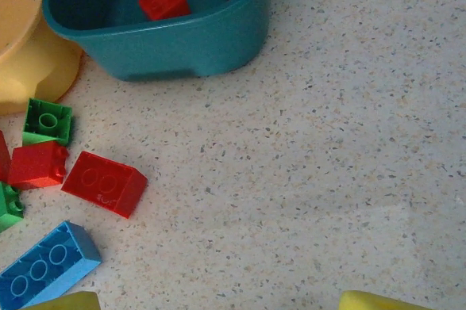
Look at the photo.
Prompt: Given the red lego at (105, 182) and the teal tray at (213, 41), which one is closer to the end-effector's fingertips?
(A) the teal tray (B) the red lego
Response: B

Prompt: Is 6 centimetres of forward travel too little to carry the fingertips to the point where they line up with the blue lego at (66, 255)?
(A) Yes (B) No
Response: A

Prompt: Which way must the teal tray at (213, 41) move to reach the blue lego at (66, 255), left or right?
(A) right (B) left
Response: B

Prompt: Measured from the blue lego at (66, 255), is the red lego at (105, 182) up or down in the camera frame?
(A) up (B) down
Response: A

